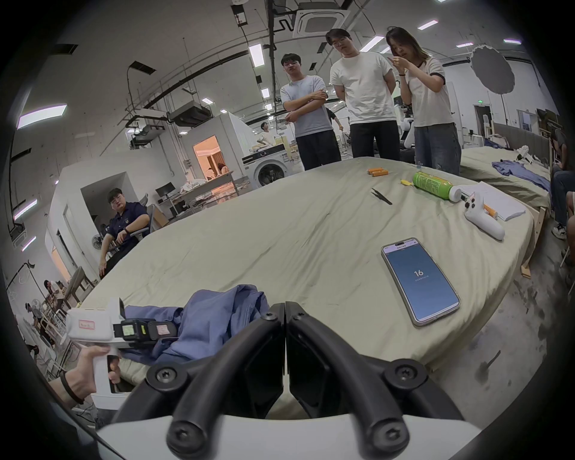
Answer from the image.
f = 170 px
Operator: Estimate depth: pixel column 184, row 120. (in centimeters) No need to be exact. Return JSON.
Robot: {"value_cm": 462}
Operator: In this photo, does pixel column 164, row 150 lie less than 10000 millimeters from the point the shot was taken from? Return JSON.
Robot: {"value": true}
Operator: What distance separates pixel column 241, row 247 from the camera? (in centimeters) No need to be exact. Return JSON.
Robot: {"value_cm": 46}
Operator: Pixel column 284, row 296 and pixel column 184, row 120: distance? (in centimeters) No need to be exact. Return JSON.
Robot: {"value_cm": 705}
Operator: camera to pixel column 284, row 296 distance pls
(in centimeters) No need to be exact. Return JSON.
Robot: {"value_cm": 27}
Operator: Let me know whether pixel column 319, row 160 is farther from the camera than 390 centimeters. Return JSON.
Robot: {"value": false}
